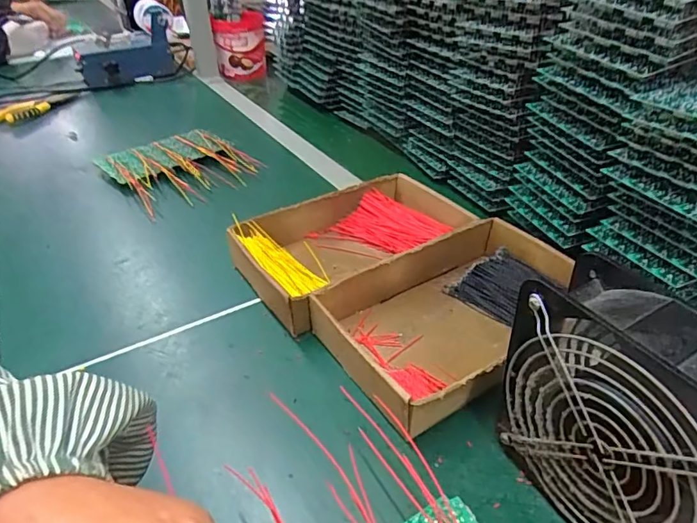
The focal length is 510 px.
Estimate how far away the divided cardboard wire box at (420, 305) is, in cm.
50.4
